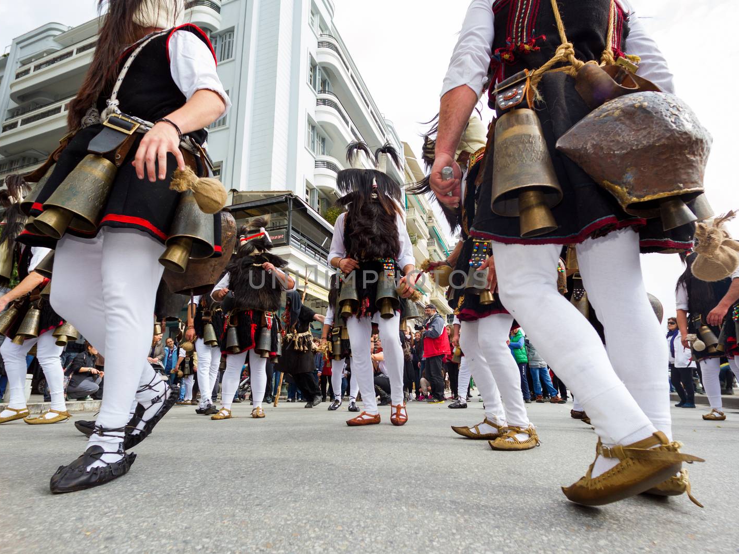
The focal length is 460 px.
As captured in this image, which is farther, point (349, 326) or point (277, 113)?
point (277, 113)

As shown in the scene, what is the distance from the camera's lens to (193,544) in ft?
3.02

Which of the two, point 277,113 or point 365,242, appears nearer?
point 365,242

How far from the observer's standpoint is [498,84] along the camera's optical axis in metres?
1.60

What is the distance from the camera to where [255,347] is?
526 cm

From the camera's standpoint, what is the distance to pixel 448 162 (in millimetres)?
1694

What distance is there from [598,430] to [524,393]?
901cm

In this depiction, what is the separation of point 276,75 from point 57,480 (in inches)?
836

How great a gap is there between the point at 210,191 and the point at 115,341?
0.63 m

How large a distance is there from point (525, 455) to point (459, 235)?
60.4 inches

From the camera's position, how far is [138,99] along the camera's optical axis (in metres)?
1.85

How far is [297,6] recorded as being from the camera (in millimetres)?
22431

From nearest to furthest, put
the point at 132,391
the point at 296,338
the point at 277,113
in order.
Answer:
the point at 132,391 → the point at 296,338 → the point at 277,113

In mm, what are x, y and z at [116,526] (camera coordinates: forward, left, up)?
(1019, 569, -560)

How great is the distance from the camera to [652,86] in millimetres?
1415

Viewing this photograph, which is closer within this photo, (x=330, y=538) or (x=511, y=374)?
(x=330, y=538)

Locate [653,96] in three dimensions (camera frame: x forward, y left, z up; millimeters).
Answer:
(1281, -793, 504)

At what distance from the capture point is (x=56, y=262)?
1.78 metres

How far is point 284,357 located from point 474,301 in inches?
197

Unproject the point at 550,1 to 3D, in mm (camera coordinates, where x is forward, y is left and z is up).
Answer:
(1660, -656, 1000)

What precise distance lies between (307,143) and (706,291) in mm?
18863

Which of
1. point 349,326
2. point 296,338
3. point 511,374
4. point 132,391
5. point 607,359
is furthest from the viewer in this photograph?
point 296,338

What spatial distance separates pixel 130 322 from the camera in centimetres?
164
